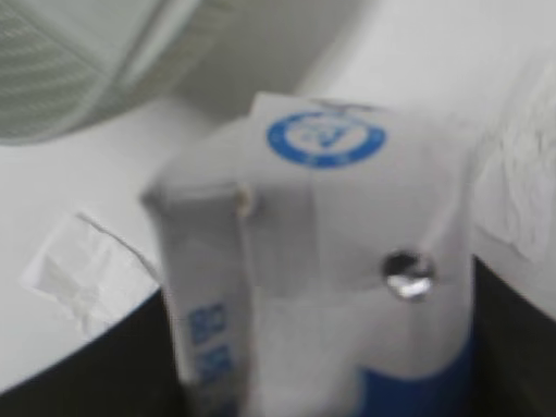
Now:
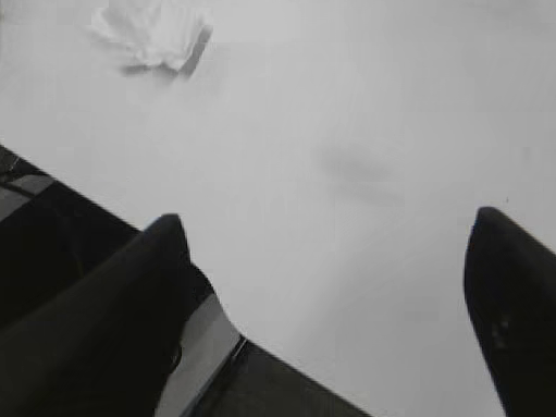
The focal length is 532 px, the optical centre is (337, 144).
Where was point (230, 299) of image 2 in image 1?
out of view
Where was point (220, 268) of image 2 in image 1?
out of view
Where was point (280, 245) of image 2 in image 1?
out of view
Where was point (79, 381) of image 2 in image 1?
on the gripper
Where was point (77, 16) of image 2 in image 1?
[15, 249]
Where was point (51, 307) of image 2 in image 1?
on the gripper
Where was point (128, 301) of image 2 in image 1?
on the gripper
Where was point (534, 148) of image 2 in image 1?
out of view
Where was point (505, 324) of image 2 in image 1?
on the gripper
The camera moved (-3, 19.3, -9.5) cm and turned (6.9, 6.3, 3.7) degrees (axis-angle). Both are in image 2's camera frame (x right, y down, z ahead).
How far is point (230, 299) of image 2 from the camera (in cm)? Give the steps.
Same point in image 1: out of view, so can't triangulate
Depth: about 36.6 cm
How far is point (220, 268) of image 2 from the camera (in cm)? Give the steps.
Same point in image 1: out of view, so can't triangulate
Depth: about 36.6 cm
